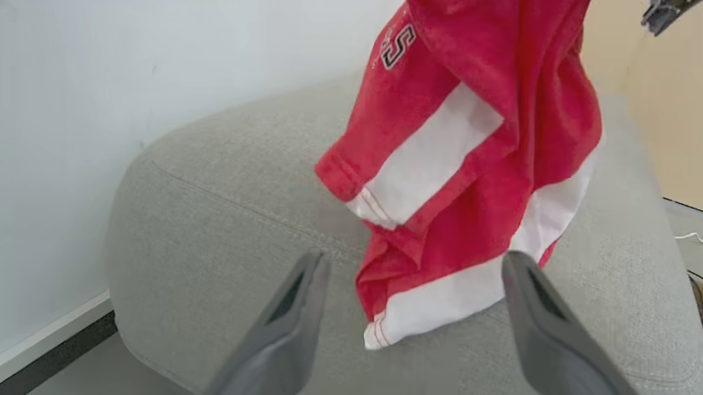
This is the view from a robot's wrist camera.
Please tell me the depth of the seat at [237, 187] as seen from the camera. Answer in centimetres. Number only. 38.8
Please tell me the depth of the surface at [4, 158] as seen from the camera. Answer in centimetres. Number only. 44.6
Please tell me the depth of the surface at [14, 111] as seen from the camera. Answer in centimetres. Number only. 44.0
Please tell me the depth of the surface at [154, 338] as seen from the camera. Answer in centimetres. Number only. 44.7
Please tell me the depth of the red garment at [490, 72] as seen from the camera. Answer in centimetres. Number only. 22.2
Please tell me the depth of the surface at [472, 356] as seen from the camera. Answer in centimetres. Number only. 29.7
